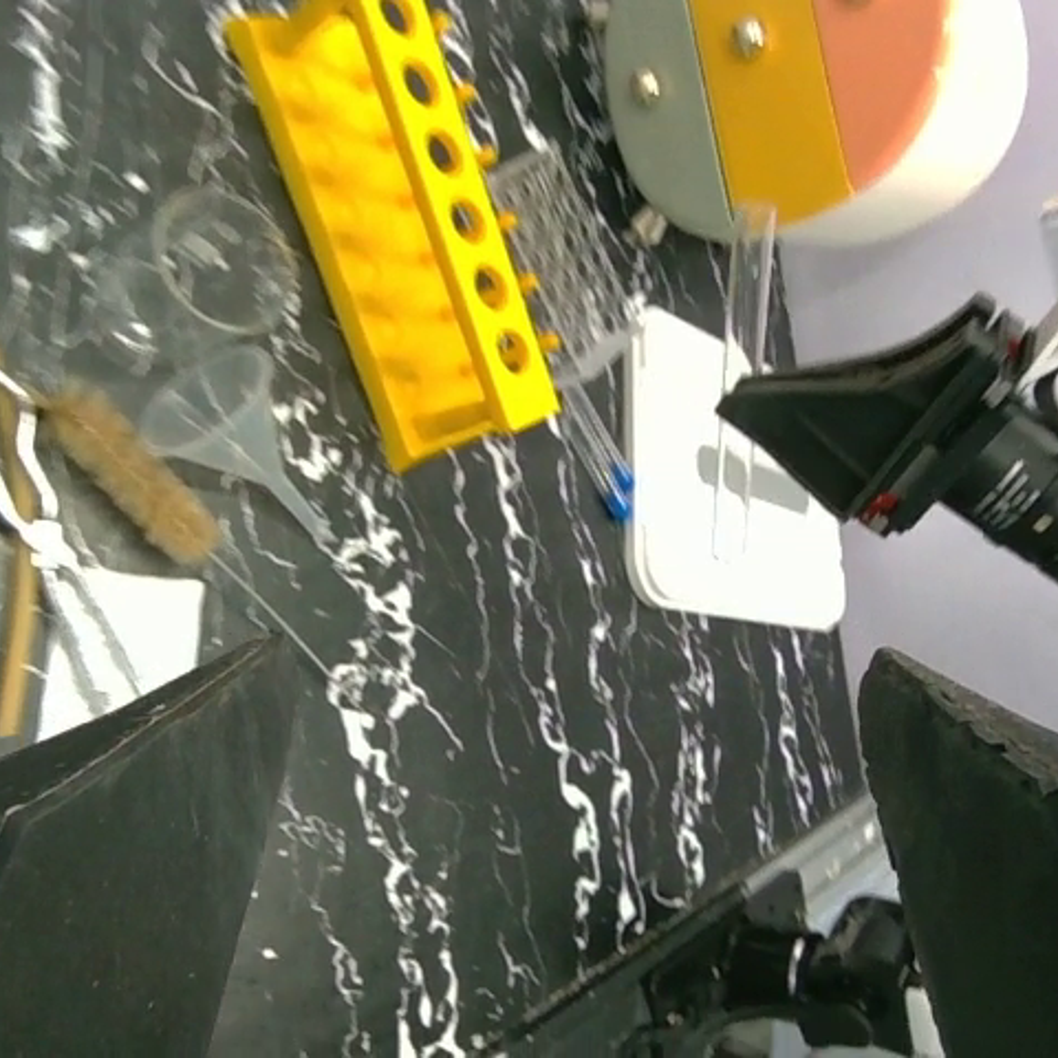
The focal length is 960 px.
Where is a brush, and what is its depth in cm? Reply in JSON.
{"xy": [98, 439], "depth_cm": 37.3}
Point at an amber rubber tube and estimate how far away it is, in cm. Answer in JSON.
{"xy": [20, 607], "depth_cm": 35.7}
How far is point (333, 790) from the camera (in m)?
0.455
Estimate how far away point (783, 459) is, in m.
0.438
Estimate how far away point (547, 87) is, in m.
0.646
